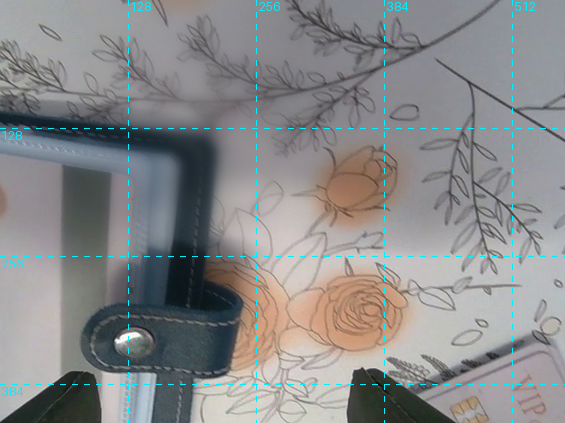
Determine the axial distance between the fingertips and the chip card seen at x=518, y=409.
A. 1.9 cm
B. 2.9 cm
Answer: B.
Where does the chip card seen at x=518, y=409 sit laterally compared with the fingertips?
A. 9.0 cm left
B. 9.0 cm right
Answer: B.
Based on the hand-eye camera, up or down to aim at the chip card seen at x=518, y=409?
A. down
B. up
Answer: A.
